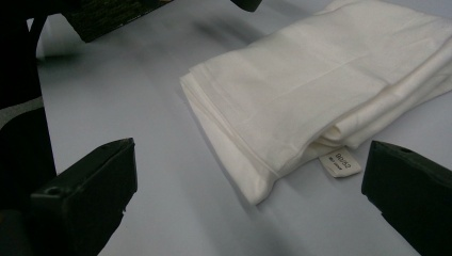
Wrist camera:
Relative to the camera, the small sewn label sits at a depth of 16.3 cm.
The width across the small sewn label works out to 2.1 cm.
